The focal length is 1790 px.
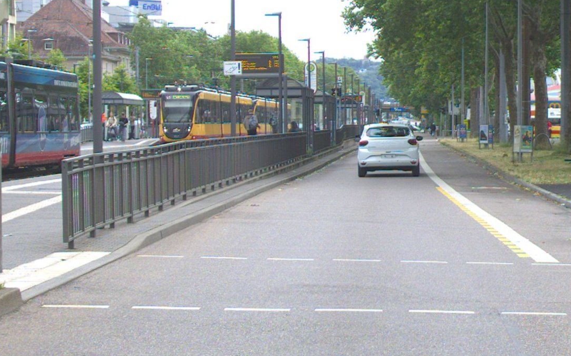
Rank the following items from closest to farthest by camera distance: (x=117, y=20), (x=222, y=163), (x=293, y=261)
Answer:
(x=293, y=261) → (x=117, y=20) → (x=222, y=163)

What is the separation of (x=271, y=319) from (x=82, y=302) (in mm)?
1709

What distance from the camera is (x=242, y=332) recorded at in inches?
497

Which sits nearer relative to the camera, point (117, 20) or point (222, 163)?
point (117, 20)

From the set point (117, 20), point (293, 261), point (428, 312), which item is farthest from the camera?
point (117, 20)

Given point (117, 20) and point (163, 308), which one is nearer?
point (163, 308)

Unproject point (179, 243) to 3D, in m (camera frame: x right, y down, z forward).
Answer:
(-1.22, 0.75, 20.90)

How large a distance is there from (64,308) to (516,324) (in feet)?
11.3

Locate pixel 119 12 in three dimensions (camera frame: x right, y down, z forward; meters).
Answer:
(-2.04, -2.02, 22.13)

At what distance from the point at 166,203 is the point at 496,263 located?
7.60 meters

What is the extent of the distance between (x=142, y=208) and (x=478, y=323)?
10710mm

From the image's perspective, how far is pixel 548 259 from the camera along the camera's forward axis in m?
19.5

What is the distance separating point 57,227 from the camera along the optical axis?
76.3 feet

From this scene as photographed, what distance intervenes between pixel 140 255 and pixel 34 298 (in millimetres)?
5034

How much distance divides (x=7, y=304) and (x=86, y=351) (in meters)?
1.55

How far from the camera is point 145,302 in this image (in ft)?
46.8

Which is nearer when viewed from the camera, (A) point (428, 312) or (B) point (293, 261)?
(A) point (428, 312)

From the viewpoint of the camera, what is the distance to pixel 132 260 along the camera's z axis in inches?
714

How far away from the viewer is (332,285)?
16.0 m

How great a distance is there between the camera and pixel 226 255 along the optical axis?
19.3 m

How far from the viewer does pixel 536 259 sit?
1967 centimetres

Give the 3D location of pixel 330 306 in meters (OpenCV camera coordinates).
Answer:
(0.35, 1.01, 14.18)

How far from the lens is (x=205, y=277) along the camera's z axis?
54.3 ft
